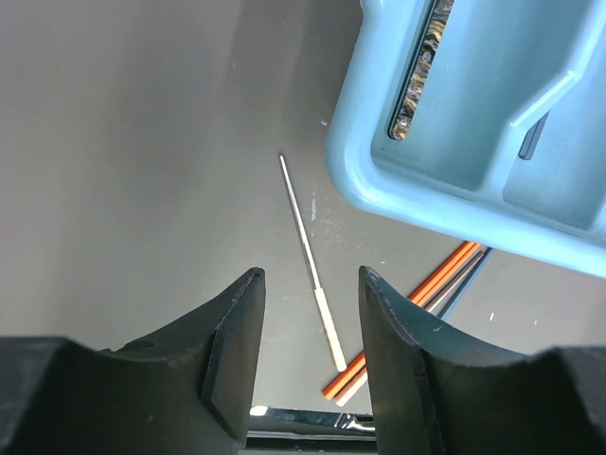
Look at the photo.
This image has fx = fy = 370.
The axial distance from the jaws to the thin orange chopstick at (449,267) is 9.8 centimeters.
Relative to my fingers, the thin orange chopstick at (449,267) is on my right.
